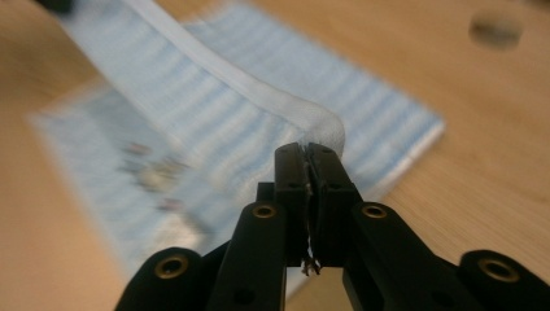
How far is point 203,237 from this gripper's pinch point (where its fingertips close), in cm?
10.0

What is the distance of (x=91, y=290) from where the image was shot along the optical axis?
0.551 feet

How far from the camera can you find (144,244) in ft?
0.59

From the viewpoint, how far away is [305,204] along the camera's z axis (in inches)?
3.11

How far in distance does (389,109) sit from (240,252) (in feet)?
0.68

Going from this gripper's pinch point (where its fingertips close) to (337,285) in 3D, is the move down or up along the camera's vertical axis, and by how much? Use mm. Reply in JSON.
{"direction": "down", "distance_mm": 70}

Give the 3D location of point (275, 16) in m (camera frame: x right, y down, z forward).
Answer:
(0.001, -0.150, 0.302)

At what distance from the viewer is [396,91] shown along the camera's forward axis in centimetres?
24.1

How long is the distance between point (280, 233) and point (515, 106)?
25.8 cm

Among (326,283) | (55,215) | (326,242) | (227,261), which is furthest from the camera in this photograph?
(55,215)

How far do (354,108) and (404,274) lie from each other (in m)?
0.20

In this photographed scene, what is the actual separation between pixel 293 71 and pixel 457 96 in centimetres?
14.0

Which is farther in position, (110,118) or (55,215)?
(110,118)

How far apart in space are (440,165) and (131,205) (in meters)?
0.22

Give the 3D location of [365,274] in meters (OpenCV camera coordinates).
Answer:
(0.022, 0.029, 0.068)

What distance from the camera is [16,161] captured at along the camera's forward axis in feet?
0.72

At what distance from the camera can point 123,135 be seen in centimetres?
22.7

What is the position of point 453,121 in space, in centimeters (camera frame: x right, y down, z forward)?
(14.1, -2.7, 22.2)

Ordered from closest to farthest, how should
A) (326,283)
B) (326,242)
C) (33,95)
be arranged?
(326,242) → (326,283) → (33,95)

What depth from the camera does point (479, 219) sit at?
0.18 meters

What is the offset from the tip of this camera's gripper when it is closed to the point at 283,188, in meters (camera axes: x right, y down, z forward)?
(-0.006, 0.003, -0.033)

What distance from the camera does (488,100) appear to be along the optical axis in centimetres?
23.1

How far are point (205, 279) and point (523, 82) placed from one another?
30.3 cm

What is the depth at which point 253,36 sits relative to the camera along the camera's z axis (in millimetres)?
285

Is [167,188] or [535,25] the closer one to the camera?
[167,188]

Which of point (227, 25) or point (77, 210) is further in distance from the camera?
point (227, 25)

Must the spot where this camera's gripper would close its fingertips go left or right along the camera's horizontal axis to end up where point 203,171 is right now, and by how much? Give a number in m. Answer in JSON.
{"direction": "left", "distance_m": 0.060}
